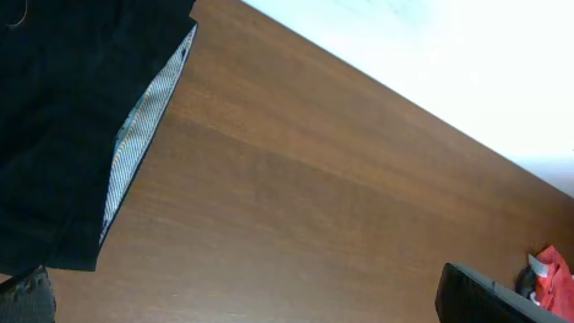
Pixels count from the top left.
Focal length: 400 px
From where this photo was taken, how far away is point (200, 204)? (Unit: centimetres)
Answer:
Roughly 39.1 centimetres from the viewpoint.
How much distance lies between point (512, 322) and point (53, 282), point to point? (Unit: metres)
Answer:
I'd say 0.332 metres.
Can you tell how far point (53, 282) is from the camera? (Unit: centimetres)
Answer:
Around 30.6 centimetres.
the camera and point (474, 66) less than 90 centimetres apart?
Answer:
Yep
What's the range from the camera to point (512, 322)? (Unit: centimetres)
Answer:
The depth is 7.5 centimetres.
